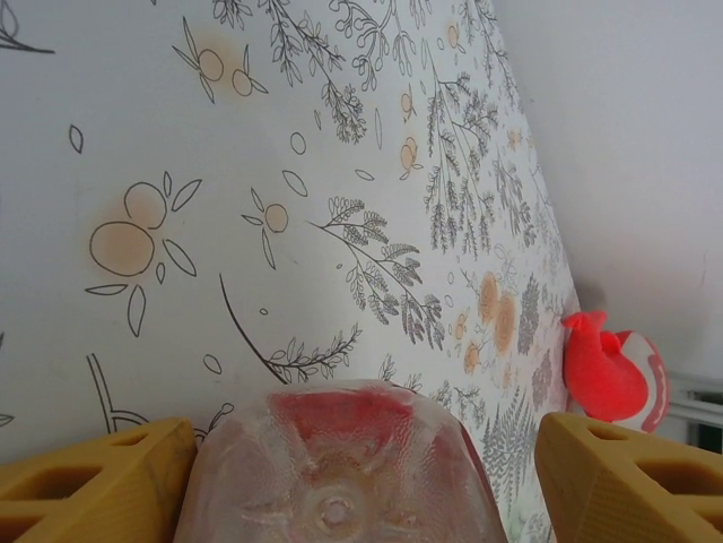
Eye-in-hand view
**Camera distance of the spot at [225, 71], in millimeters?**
I'd estimate 105 millimeters.

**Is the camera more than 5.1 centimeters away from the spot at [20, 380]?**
Yes

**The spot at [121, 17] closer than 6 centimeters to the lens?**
No

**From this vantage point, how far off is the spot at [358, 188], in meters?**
The depth is 0.151 meters.

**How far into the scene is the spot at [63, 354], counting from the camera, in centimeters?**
Roughly 8.1 centimeters from the viewpoint.

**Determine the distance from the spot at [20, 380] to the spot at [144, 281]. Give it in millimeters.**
Roughly 27 millimeters.

